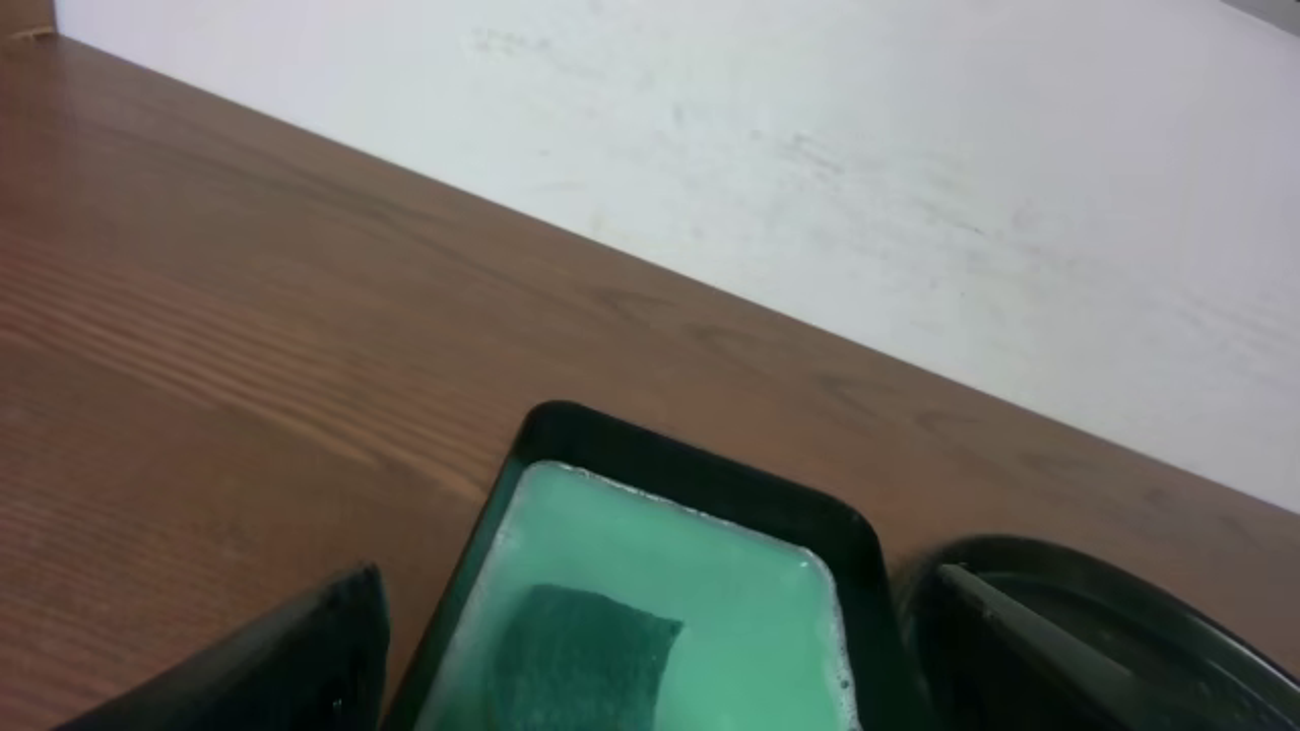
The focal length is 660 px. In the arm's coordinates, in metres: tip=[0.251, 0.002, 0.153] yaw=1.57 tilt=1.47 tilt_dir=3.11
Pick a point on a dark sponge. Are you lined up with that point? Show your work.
Dark sponge: at (583, 648)
Where the gripper would land if it went straight down: below the image
Offset right in the image ≈ 0.024 m
Offset up in the image ≈ 0.083 m
Image right, in the arm's axes = (cos(yaw), sin(yaw)) = (cos(1.57), sin(1.57)) = (0.001, 1.000)
Image up, in the arm's axes = (-sin(yaw), cos(yaw)) = (-1.000, 0.001)
Move = offset right × image right + offset up × image up = 0.024 × (0.001, 1.000) + 0.083 × (-1.000, 0.001) = (-0.083, 0.024) m
Goal = tip + move = (0.251, 0.002) + (-0.083, 0.024) = (0.168, 0.026) m
Length of the move = √((-0.083)² + 0.024²) = 0.086 m
Lined up (within 0.02 m)? 0.086 ≥ 0.02, so no
